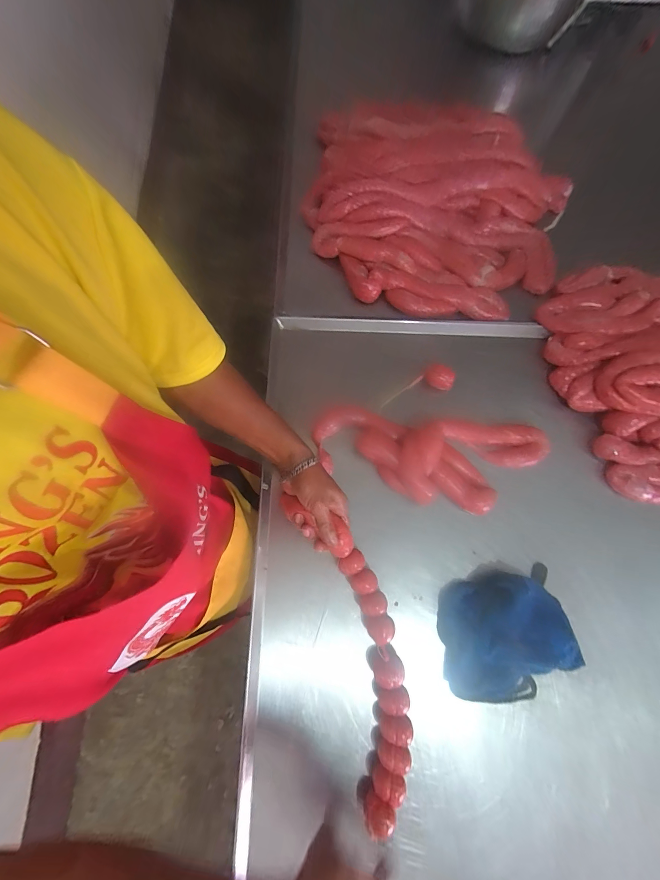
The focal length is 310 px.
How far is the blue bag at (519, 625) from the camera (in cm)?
41.4
